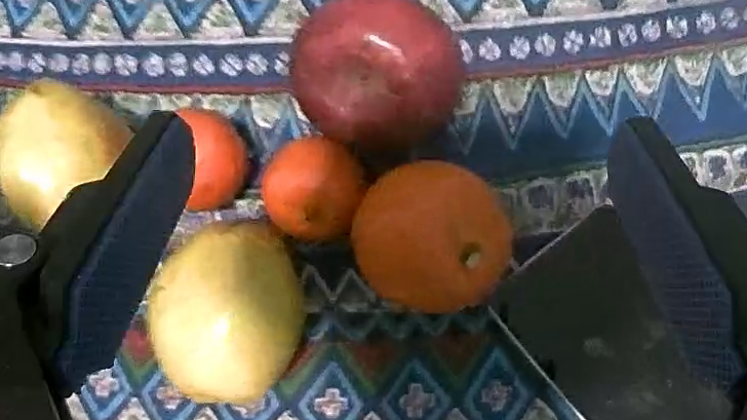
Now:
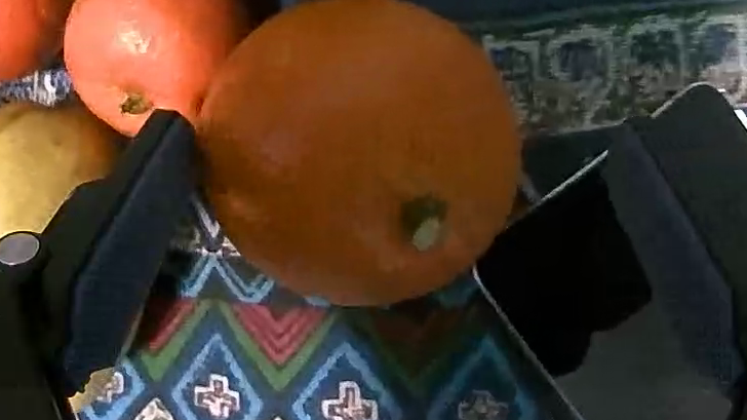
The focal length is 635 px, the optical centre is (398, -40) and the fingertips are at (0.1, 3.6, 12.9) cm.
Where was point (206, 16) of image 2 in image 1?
[350, 174]
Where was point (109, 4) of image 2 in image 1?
[291, 168]
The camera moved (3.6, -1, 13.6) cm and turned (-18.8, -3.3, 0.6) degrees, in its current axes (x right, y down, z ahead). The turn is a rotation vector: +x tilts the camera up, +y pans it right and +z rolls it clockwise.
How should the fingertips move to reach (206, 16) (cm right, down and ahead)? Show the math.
Match in image 1: (350, 174)
Lens distortion: small
Without the rotation = (350, 174) rotated by (18.8, 3.3, -0.6) degrees = (390, -42)
Parallax in x = 390 - 206 = 184 px
Pixels from centre = 390 - 398 = -8 px
Depth = (focal length · move right - pixels from centre · move ahead) / parallax = (635 · 3.6 - (-8) · 13.6) / 184 = (2286 - (-108.8)) / 184 = 2394.8 / 184 = 13.0 cm
Right of the camera ≈ -4.1 cm
Down from the camera ≈ 1.2 cm
Offset = (right, down, depth) - fingertips = (-4.1, 1.2, 13.0) - (0.1, 3.6, 12.9) = (-4.2, -2.4, 0.1) cm
Between the fingers? no
